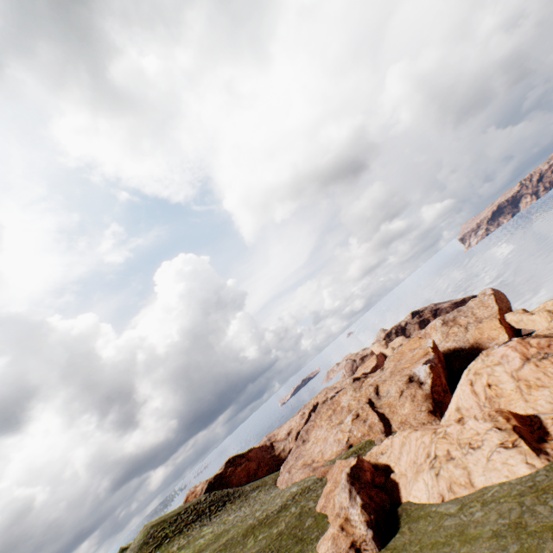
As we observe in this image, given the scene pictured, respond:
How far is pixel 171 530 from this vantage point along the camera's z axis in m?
42.6

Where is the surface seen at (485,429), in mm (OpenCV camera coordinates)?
(14150, 10342, 18750)

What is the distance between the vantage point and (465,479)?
58.7 ft

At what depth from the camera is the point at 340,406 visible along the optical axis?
6284 cm

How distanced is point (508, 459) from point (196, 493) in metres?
62.4

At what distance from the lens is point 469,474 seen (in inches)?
709

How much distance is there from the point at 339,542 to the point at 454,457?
989 cm

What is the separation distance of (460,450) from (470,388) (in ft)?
26.5

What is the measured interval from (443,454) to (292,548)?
1374 cm

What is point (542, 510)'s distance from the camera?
11836mm

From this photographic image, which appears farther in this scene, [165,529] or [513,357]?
[165,529]

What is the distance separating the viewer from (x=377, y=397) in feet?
157

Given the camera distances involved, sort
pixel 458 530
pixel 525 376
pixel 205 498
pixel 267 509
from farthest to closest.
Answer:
1. pixel 205 498
2. pixel 267 509
3. pixel 525 376
4. pixel 458 530

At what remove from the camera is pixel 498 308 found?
5719cm

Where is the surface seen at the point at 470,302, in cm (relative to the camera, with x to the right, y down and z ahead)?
(4871, 662, 6944)

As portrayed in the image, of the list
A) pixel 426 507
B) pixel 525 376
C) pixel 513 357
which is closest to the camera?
pixel 426 507

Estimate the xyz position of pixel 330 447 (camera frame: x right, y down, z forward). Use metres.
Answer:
(8.58, 27.10, 43.91)

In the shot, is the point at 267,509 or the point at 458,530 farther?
the point at 267,509

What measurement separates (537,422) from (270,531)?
24.6 metres

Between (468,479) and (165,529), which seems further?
(165,529)

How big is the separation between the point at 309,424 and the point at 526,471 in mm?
54564

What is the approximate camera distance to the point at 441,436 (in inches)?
870

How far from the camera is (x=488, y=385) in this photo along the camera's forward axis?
24.5 meters
